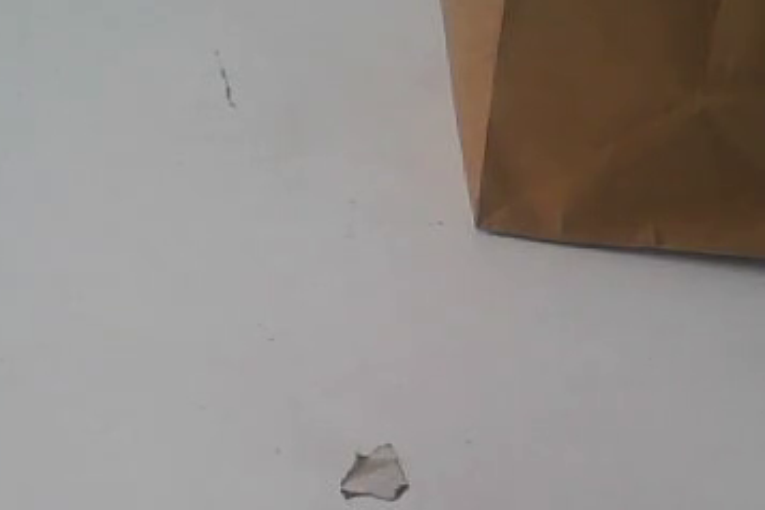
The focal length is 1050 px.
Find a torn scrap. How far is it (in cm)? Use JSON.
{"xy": [376, 474], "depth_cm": 33.3}
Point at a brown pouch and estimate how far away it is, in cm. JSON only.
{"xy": [671, 88], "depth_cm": 37.3}
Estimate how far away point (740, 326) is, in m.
0.41
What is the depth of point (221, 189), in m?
0.42
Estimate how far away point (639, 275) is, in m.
0.42
